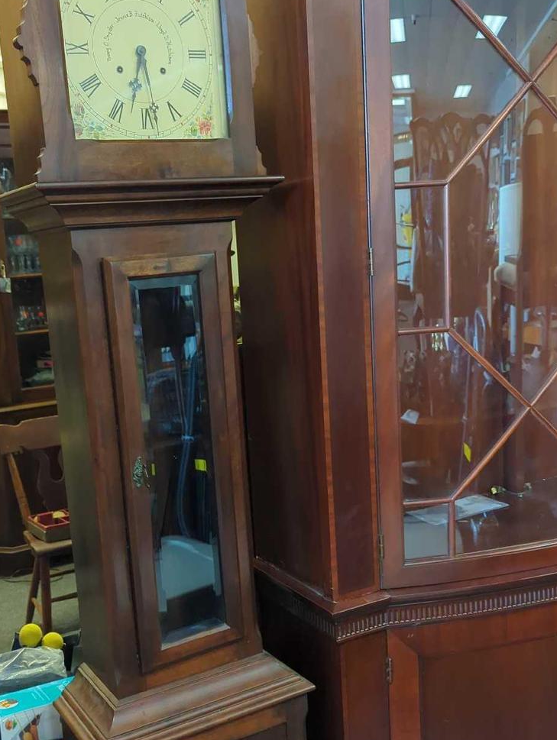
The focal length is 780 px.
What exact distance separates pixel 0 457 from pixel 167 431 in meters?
2.49

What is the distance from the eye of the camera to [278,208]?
64.5 inches

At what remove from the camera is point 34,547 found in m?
2.80

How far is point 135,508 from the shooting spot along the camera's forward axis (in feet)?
4.80

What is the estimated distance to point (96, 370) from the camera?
1.42 metres

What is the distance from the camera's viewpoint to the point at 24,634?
218cm

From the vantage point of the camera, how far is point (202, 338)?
154cm

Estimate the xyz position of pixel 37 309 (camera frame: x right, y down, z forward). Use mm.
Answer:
(-1269, -316, 4016)

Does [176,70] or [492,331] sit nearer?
[176,70]

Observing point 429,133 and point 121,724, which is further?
point 429,133

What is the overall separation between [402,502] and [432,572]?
17 cm

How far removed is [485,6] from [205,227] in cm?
78

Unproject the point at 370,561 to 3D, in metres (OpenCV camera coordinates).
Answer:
(0.19, 0.41, 1.66)

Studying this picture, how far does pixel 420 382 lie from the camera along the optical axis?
175 centimetres

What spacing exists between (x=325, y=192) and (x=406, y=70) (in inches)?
14.2

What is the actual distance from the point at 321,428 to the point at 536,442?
0.58m

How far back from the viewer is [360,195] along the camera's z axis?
1.59m

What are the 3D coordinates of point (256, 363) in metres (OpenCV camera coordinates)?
(-0.05, -0.01, 1.77)

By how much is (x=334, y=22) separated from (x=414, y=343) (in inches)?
26.1

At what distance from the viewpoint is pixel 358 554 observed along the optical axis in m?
1.65

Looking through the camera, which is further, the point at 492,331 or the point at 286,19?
the point at 492,331
